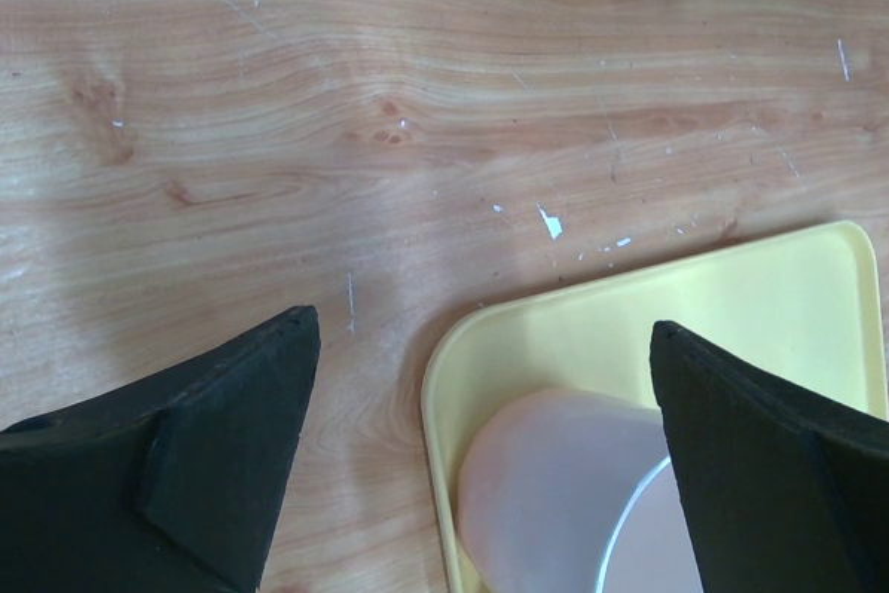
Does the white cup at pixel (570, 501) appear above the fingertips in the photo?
No.

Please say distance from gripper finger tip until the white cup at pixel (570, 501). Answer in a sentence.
The white cup at pixel (570, 501) sits 0.062 meters from the gripper's fingertips.

